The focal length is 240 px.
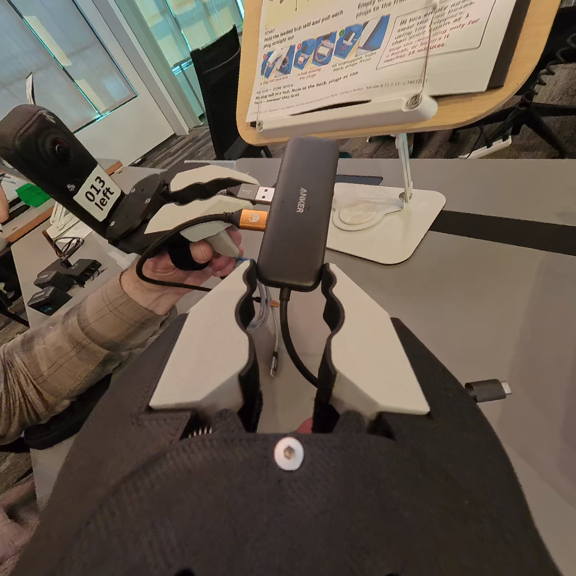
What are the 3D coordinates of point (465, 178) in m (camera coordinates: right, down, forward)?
(0.284, -0.175, 0.388)

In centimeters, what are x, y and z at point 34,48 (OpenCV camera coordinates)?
(-339.0, -320.6, 323.4)

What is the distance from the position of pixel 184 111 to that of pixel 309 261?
18.829 feet

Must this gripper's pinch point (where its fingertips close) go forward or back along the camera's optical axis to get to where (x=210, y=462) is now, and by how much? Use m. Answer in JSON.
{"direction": "back", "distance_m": 0.104}

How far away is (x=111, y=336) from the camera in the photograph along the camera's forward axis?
286 mm

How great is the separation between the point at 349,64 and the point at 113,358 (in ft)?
1.491

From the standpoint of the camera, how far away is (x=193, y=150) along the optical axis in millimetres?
3771

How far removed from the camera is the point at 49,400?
0.316 metres

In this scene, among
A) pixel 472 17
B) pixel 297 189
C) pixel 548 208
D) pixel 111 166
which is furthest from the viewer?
pixel 111 166

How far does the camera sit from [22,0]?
3.051m

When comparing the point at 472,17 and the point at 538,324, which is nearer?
the point at 472,17

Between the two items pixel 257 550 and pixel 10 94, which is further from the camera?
pixel 10 94

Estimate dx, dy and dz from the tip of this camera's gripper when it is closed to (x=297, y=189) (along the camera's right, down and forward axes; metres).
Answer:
(0.006, -0.051, 0.010)

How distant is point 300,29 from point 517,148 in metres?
1.842

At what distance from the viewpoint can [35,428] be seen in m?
0.344

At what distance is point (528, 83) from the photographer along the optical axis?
1116 millimetres

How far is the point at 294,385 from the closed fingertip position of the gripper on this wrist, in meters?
0.179

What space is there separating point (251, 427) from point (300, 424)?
54mm

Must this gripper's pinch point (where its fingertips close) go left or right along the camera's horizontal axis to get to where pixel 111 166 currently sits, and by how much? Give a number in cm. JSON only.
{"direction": "left", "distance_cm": 111.5}

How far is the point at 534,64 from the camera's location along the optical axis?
18.3 cm

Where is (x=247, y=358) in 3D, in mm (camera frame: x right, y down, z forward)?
(-13, 22, 75)

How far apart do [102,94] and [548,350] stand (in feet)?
18.886

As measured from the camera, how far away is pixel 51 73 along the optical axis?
3403 millimetres

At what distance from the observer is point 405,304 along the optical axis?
29.3cm

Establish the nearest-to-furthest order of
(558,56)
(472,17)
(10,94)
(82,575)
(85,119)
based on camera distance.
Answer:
(82,575)
(472,17)
(558,56)
(10,94)
(85,119)

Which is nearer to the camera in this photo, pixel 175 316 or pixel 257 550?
pixel 257 550

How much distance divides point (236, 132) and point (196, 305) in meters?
1.522
